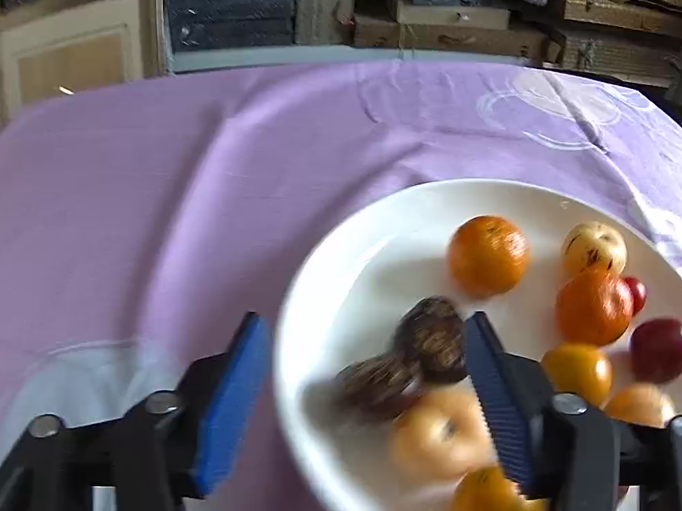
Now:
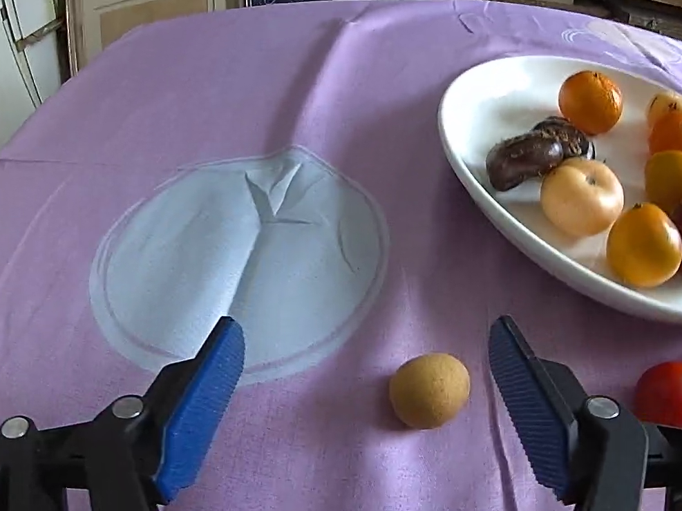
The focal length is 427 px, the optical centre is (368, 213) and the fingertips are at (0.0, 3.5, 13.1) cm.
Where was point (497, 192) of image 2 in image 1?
[342, 427]
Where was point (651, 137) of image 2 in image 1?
[560, 297]
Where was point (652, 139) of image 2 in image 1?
[560, 303]
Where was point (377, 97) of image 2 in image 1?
[239, 248]
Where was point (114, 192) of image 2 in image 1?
out of view
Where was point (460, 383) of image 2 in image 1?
out of view
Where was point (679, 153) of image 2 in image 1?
[584, 350]
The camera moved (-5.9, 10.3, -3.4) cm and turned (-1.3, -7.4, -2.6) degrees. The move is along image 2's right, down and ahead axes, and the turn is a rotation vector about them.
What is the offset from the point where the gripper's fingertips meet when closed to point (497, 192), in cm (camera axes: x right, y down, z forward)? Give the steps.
In image 1: (342, 427)
Lens distortion: noticeable, but triangulation still works here
With the camera's turn undone = (342, 427) rotated by (1.3, 7.4, 2.6) degrees = (388, 415)
Parallax in y = 415 - 192 = 223 px
Pixels from centre = 415 - 213 = 202 px
Depth = (focal length × move down - pixels from centre × move ahead) / parallax = (427 × 10.3 - 202 × (-3.4)) / 223 = (4398.1 - (-686.8)) / 223 = 5084.9 / 223 = 22.8 cm
Right of the camera ≈ 7.1 cm
Down from the camera ≈ -1.2 cm
Offset = (right, down, depth) - fingertips = (7.1, -1.2, 22.8) - (0.0, 3.5, 13.1) = (7.1, -4.7, 9.7) cm
Between the fingers? no
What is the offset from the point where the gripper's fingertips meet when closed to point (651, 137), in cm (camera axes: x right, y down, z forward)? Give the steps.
In image 1: (560, 297)
Lens distortion: too large to triangulate
Depth by eye ≈ 23.9 cm
Right of the camera ≈ 19.1 cm
Down from the camera ≈ -5.2 cm
Offset = (right, down, depth) - fingertips = (19.1, -5.2, 23.9) - (0.0, 3.5, 13.1) = (19.1, -8.7, 10.8) cm
Between the fingers? no
